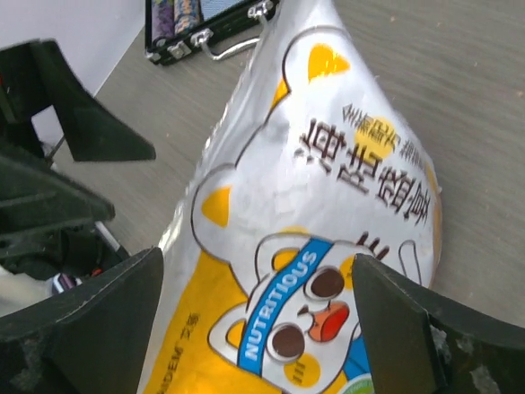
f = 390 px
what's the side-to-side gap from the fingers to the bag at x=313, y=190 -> 1.2 inches right
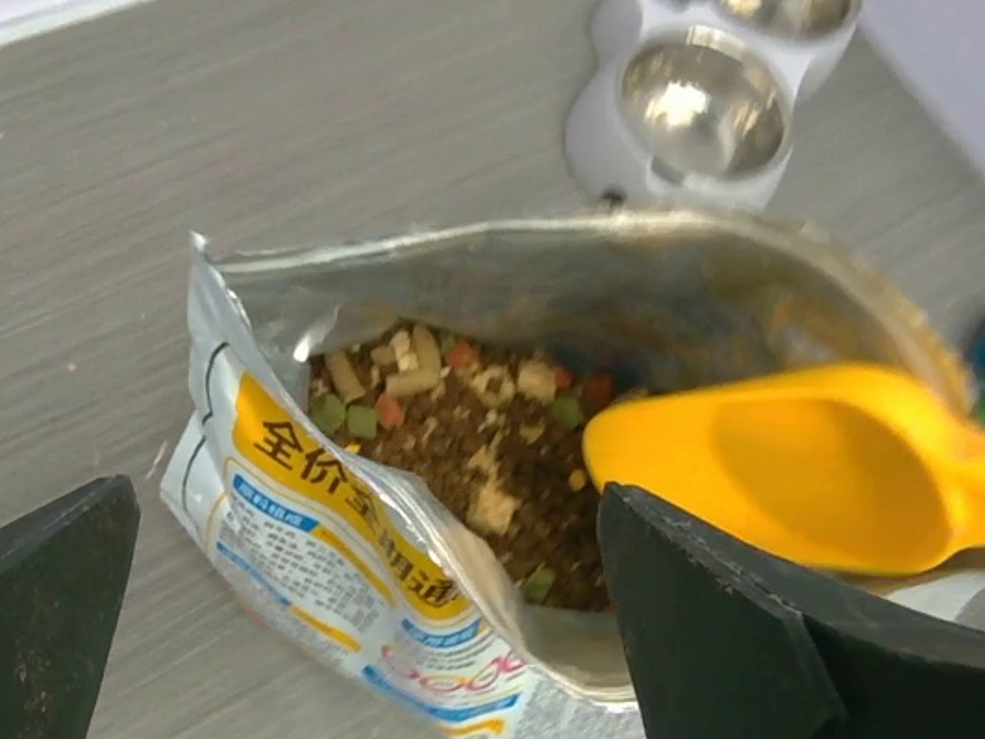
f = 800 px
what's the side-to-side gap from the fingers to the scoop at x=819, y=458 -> 5.0 inches right
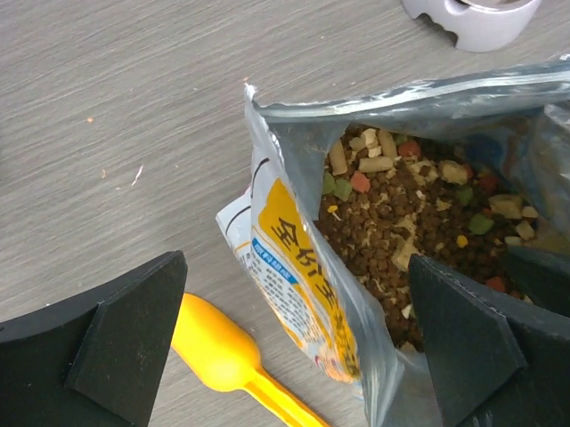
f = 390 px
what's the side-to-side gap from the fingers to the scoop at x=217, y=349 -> 3.0 inches left
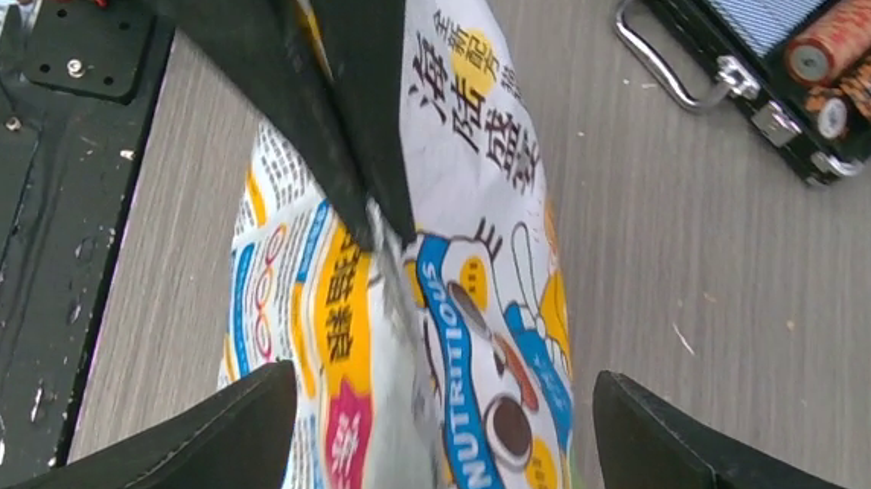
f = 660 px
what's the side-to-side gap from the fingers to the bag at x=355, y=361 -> 0.9 inches left
